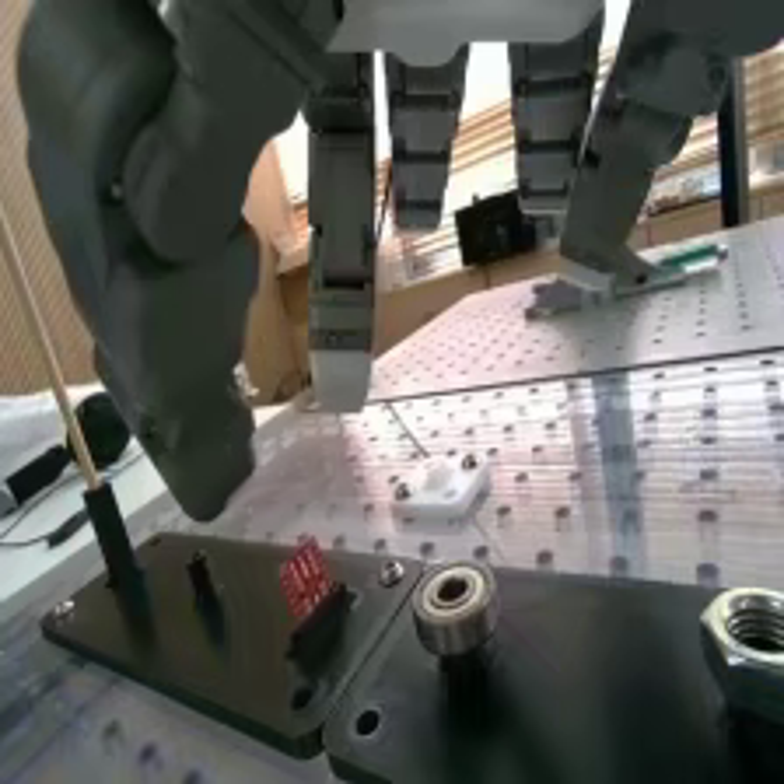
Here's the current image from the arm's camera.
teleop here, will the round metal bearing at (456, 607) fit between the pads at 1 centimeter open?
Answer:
no
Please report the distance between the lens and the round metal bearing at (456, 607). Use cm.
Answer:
~12.9 centimeters
